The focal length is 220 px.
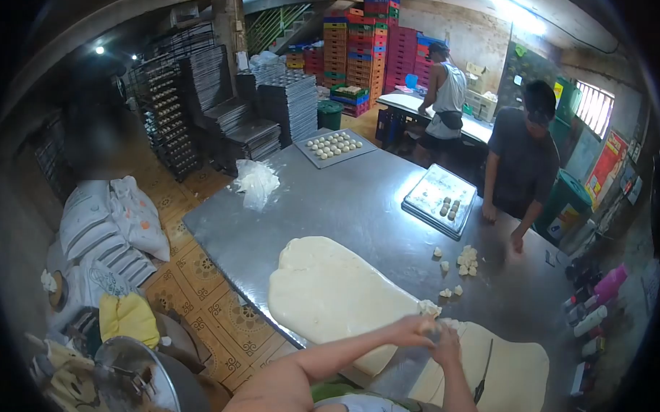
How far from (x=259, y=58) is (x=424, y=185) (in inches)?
191.15

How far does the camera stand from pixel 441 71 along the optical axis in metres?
1.428

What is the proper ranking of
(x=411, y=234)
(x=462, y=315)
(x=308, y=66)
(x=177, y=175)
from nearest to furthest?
(x=462, y=315) < (x=411, y=234) < (x=177, y=175) < (x=308, y=66)

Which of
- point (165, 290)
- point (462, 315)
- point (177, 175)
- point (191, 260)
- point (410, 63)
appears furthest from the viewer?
point (410, 63)

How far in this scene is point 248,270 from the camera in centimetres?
82.9

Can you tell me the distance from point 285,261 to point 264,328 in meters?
0.901

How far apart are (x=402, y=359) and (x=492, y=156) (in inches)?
44.42

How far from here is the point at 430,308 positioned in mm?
643

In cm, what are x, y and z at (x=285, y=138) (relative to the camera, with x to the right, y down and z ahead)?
(-46.9, -71.2, 222.3)

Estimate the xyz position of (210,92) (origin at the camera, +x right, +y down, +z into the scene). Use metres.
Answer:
(-1.279, -1.213, 1.903)

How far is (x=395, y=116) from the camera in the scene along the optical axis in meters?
2.670

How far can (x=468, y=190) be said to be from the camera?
3.843 feet

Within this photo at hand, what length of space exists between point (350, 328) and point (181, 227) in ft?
6.696

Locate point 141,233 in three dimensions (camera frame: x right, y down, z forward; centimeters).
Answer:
(-161.3, 23.7, 139.2)

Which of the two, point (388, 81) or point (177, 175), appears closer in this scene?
point (177, 175)

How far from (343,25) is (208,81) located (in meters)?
2.740

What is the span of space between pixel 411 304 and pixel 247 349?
121.0 centimetres

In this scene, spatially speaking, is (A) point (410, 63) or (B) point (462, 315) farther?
(A) point (410, 63)

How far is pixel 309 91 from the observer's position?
2.089 m

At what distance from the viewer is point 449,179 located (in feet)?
4.021

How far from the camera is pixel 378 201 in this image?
1.085 meters

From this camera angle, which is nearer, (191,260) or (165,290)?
(165,290)

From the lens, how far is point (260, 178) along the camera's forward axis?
1.103 meters
